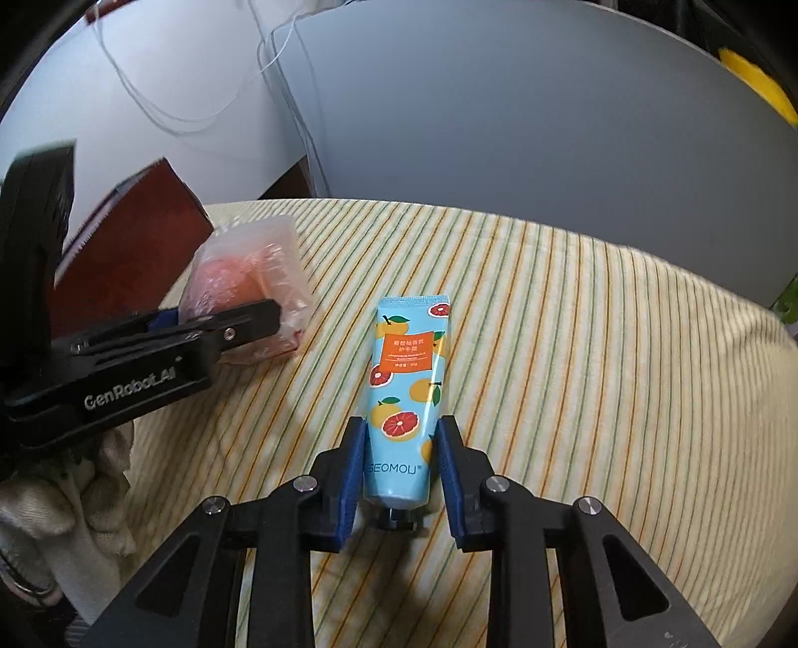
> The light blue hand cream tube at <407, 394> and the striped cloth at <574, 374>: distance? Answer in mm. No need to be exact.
The distance of the light blue hand cream tube at <407, 394> from the striped cloth at <574, 374> is about 75 mm.
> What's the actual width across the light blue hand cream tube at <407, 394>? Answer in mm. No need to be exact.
From the image, the width of the light blue hand cream tube at <407, 394> is estimated at 28 mm.
